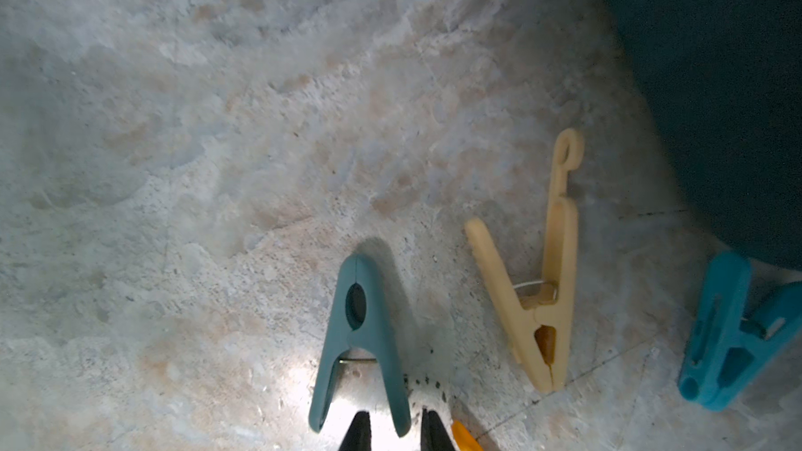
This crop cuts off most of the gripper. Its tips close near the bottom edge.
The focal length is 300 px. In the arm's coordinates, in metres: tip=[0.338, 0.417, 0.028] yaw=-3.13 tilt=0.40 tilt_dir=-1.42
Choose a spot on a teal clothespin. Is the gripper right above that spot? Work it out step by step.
Teal clothespin: pixel (361, 335)
Going straight down, the gripper lands at: (389, 409)
Offset right in the picture ≈ -0.010 m
Offset up in the picture ≈ 0.025 m
Picture right, in the arm's axes = (cos(yaw), sin(yaw)) = (cos(-3.13), sin(-3.13)) = (-1.000, -0.012)
Picture up, in the arm's axes = (-sin(yaw), cos(yaw)) = (0.012, -1.000)
Move = offset right × picture right + offset up × picture up = -0.010 × (-1.000, -0.012) + 0.025 × (0.012, -1.000) = (0.010, -0.025) m
Goal = tip + move = (0.338, 0.417) + (0.010, -0.025) = (0.348, 0.392) m
Length of the move = √(0.010² + (-0.025)²) = 0.027 m
Lined up (within 0.02 m)? 0.027 ≥ 0.02, so no
